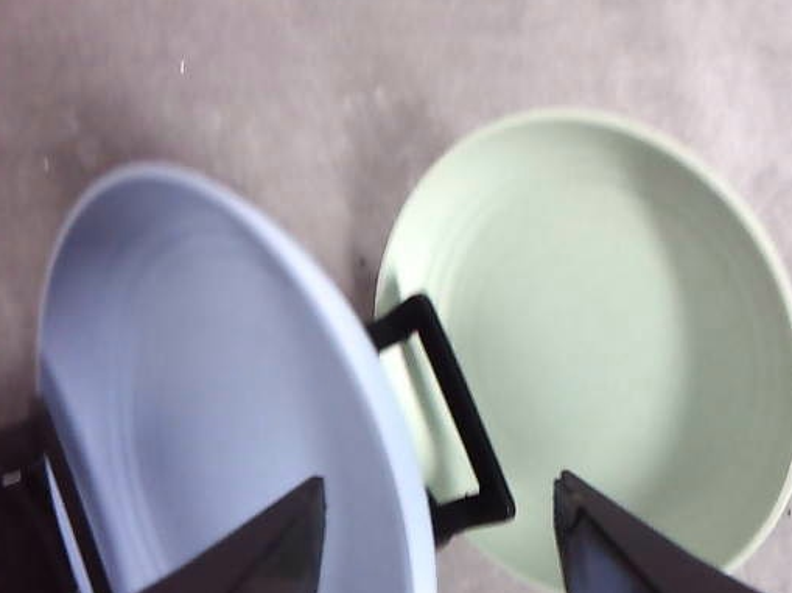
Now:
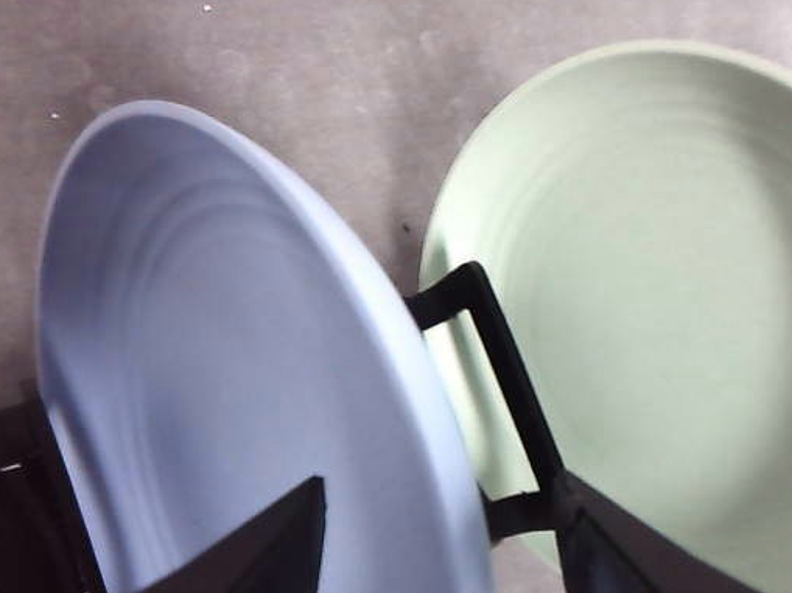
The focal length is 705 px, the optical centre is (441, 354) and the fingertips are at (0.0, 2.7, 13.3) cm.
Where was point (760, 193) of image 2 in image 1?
[653, 235]
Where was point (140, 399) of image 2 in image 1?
[129, 416]
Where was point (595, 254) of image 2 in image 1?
[524, 286]
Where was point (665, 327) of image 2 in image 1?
[582, 348]
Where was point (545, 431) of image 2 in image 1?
[484, 439]
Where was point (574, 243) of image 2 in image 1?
[507, 276]
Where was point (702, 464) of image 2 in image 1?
[615, 462]
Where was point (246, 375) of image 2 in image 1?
[228, 390]
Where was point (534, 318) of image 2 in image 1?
[474, 341]
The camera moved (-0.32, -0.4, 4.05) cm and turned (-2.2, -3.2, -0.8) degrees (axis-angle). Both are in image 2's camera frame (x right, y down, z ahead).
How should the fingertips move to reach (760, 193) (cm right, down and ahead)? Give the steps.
In image 1: (653, 235)
Lens distortion: small
With the camera's turn undone = (653, 235) rotated by (2.2, 3.2, 0.8) degrees = (700, 208)
Parallax in x = 700 - 760 = -60 px
Pixels from centre = 700 - 441 = 259 px
Depth = (focal length · move right - pixels from centre · move ahead) / parallax = (705 · (-0.32) - 259 · 4.05) / (-60) = (-225.6 - 1048.95) / (-60) = -1274.55 / (-60) = 21.2 cm
Right of the camera = (x - centre x) · depth / focal length = (760 - 441) · 21.2 / 705 = 9.6 cm
Down from the camera = (y - centre y) · depth / focal length = (193 - 354) · 21.2 / 705 = -4.8 cm
From the fingertips = (right, down, depth) - fingertips = (9.6, -4.8, 21.2) - (0.0, 2.7, 13.3) = (9.6, -7.5, 7.9) cm
Between the fingers? no
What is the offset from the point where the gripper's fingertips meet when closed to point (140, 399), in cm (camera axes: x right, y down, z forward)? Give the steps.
In image 1: (129, 416)
Lens distortion: small
With the camera's turn undone = (129, 416) rotated by (2.2, 3.2, 0.8) degrees = (175, 384)
Parallax in x = 175 - 140 = 35 px
Pixels from centre = 175 - 441 = -266 px
Depth = (focal length · move right - pixels from centre · move ahead) / parallax = (705 · (-0.32) - (-266) · 4.05) / 35 = (-225.6 - (-1077.3)) / 35 = 851.7 / 35 = 24.3 cm
Right of the camera = (x - centre x) · depth / focal length = (140 - 441) · 24.3 / 705 = -10.4 cm
Down from the camera = (y - centre y) · depth / focal length = (399 - 354) · 24.3 / 705 = 1.6 cm
From the fingertips = (right, down, depth) - fingertips = (-10.4, 1.6, 24.3) - (0.0, 2.7, 13.3) = (-10.4, -1.1, 11.0) cm
Between the fingers? no
